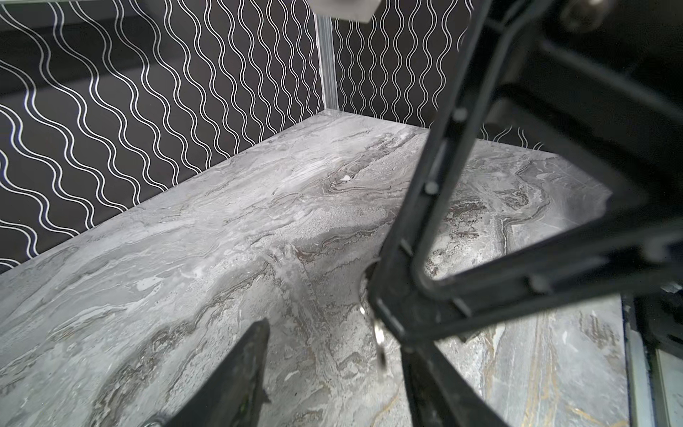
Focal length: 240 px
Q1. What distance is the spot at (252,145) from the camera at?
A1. Looks like 69.3 cm.

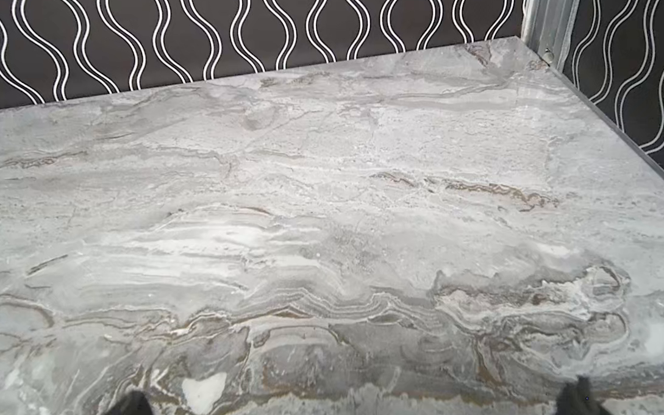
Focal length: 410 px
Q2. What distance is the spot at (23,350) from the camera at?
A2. Looks like 23.3 cm.

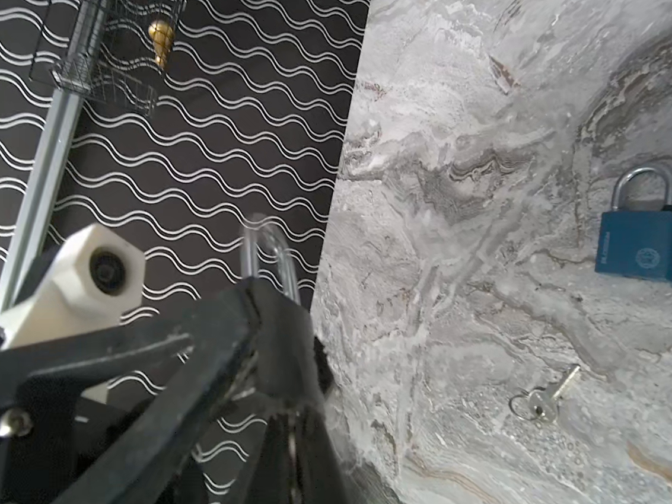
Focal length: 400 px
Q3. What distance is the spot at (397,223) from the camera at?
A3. Looks like 44.9 cm.

